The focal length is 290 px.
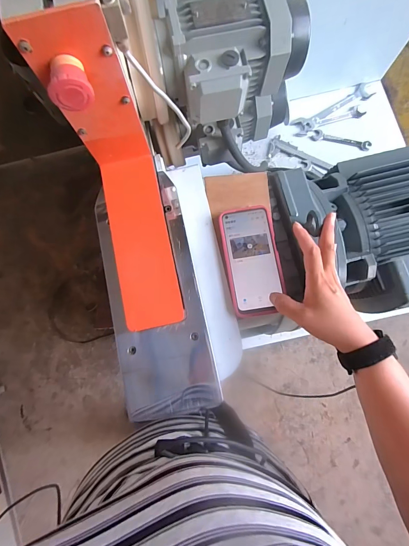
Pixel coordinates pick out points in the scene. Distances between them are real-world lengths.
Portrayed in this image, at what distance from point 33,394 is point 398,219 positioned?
1406mm

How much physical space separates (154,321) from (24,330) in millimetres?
1138

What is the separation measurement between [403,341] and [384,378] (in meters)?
1.16

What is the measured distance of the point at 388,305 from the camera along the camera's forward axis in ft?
1.69

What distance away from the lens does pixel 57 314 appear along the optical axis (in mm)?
1269

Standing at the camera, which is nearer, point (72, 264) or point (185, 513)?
point (185, 513)

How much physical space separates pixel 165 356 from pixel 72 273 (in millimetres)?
1085

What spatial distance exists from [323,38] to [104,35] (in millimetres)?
724

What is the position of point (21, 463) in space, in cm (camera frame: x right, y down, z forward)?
(-72.1, 74.5, 114.7)

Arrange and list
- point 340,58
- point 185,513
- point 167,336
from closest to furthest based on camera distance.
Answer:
point 185,513 → point 167,336 → point 340,58

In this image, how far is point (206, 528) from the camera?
0.20m

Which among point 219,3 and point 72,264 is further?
point 72,264

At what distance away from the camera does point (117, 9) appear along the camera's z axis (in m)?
0.23

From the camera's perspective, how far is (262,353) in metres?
1.25

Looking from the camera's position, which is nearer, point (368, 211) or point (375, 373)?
point (375, 373)

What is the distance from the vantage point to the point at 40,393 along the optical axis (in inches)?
47.93

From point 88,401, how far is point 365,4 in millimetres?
1537

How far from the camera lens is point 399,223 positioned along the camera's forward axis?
467 mm

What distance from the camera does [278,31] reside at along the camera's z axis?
347 millimetres

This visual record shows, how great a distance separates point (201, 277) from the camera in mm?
441

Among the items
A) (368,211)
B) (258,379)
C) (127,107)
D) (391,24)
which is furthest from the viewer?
(258,379)

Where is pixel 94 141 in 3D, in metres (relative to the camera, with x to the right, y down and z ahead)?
(-0.146, -0.174, 0.376)

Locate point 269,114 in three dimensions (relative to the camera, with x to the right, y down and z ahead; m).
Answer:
(0.111, -0.273, 0.498)
